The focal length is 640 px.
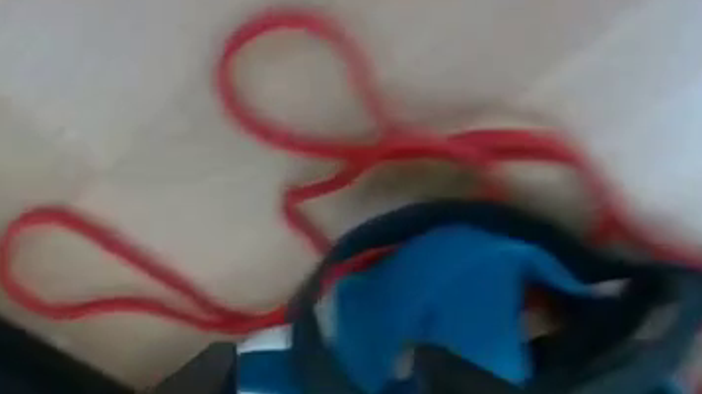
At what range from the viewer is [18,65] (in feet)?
0.40

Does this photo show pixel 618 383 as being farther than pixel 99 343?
No

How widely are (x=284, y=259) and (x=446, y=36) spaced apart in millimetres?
66

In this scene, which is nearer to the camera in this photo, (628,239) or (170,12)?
(170,12)

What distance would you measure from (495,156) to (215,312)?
8.3 cm

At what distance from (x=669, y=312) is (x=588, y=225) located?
0.03 meters

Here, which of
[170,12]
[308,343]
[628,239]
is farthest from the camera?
[628,239]

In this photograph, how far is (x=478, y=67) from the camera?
0.14m

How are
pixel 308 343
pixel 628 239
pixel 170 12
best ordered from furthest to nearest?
1. pixel 628 239
2. pixel 308 343
3. pixel 170 12

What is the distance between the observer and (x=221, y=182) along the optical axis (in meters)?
0.14

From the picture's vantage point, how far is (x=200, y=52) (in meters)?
0.13

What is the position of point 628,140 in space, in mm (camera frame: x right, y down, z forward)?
(59, -12, 151)

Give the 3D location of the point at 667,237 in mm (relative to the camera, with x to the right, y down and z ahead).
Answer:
(77, 11, 170)

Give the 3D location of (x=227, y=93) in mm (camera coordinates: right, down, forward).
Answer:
(-26, -21, 132)

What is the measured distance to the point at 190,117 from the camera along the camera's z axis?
13.4cm

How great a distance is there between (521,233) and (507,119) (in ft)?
0.09

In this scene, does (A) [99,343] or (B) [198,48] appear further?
(A) [99,343]

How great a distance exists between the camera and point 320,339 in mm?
147

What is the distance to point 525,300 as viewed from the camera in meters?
0.16

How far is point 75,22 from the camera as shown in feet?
0.39

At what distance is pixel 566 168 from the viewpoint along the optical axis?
15.4cm

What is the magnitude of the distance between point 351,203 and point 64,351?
97 millimetres

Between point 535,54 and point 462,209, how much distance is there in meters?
0.04
